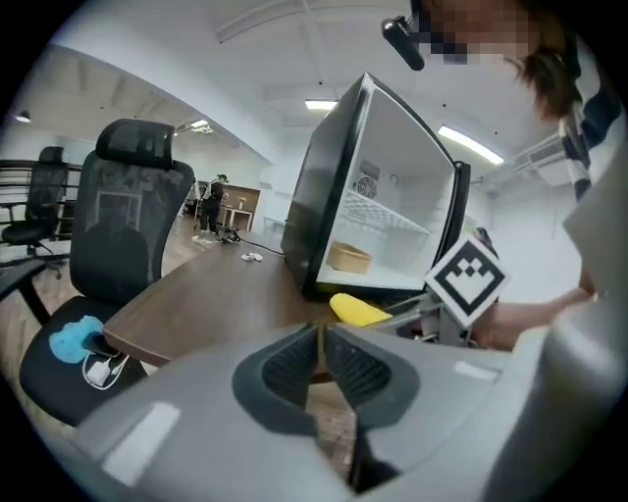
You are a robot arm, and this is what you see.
From this vantage point, how far off is the spot at (x=419, y=223)? Give it in feet. Return JSON.
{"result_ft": 1.5}

Which has more distance from the camera: the spot at (x=193, y=331) or the spot at (x=276, y=212)? Return JSON.
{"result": "spot at (x=276, y=212)"}

What is the distance between the camera and the spot at (x=254, y=228)? Give it in feet. Return JSON.
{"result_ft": 13.2}

From this vantage point, how far off is the spot at (x=243, y=195)? Give it in feet. Return JSON.
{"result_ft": 12.6}

Need depth of the spot at (x=270, y=190) from the camera. Give it in feet. Return JSON.
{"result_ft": 12.7}

